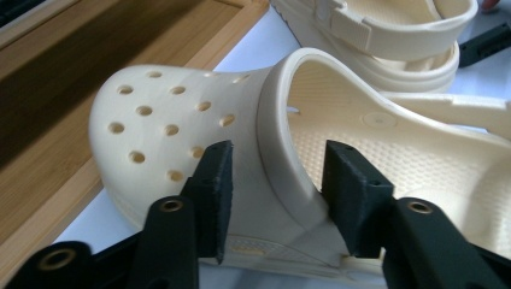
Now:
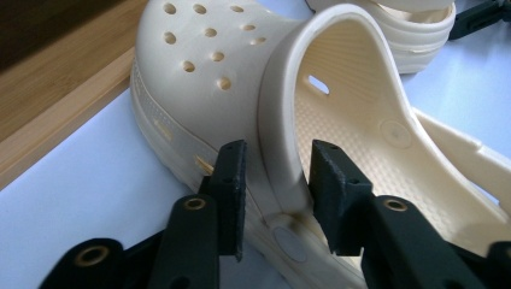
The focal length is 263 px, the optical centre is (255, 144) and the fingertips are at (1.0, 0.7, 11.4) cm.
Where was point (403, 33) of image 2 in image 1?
[401, 83]
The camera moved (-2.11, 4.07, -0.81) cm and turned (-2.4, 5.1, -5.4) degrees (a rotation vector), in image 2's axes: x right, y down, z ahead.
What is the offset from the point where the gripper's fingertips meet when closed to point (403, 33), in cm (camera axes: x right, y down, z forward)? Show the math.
Same point in image 1: (401, 83)
Lens distortion: small
With the camera's turn undone = (401, 83) rotated by (2.4, -5.1, 5.4) degrees = (378, 87)
Shift in y = 87 - 33 = 54 px
Pixels from centre = 87 - 144 = -57 px
Depth = (focal length * move down - pixels from centre * move ahead) / shift = (263 * 4.07 - (-57) * (-0.81)) / 54 = (1070.41 - 46.17) / 54 = 1024.24 / 54 = 19.0 cm
Right of the camera = (x - centre x) * depth / focal length = (403 - 255) * 19.0 / 263 = 10.7 cm
Down from the camera = (y - centre y) * depth / focal length = (33 - 144) * 19.0 / 263 = -8.0 cm
Offset = (right, down, depth) - fingertips = (10.7, -8.0, 19.0) - (1.0, 0.7, 11.4) = (9.7, -8.7, 7.6) cm
Between the fingers? no
